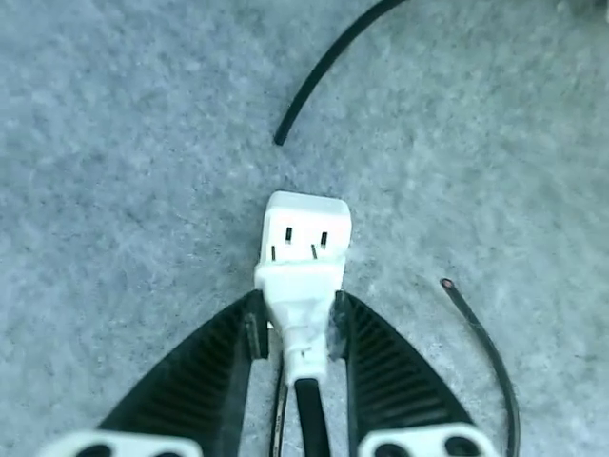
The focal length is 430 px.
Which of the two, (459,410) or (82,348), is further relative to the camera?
(82,348)

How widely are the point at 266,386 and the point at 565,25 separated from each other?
180 millimetres

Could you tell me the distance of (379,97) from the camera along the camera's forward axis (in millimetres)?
153

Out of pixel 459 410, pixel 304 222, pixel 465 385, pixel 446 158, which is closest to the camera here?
pixel 459 410

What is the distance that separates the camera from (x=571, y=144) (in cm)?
16.0

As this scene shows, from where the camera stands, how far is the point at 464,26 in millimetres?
148

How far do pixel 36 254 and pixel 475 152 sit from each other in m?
0.172

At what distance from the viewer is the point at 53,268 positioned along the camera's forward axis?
0.168 m

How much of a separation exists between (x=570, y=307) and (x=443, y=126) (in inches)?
3.73

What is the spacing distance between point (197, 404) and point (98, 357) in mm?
117

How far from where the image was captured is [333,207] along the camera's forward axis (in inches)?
5.70

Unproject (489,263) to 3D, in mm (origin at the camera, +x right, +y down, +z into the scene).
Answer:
(70, 14, 173)

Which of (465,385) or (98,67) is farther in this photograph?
(465,385)

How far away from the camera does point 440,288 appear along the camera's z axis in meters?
0.175

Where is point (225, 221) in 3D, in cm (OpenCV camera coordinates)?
(-3.5, -0.3, 16.5)

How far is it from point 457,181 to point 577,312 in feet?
0.260

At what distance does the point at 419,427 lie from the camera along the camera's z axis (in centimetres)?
8.0

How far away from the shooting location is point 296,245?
0.461 feet

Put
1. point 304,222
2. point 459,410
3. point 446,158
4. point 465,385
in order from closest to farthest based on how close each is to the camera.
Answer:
point 459,410 → point 304,222 → point 446,158 → point 465,385

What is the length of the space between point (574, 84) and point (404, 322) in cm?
11.0

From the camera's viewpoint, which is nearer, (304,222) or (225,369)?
(225,369)

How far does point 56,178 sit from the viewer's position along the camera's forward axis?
158mm

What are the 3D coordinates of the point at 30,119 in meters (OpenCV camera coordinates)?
(-0.101, -0.039, 0.152)
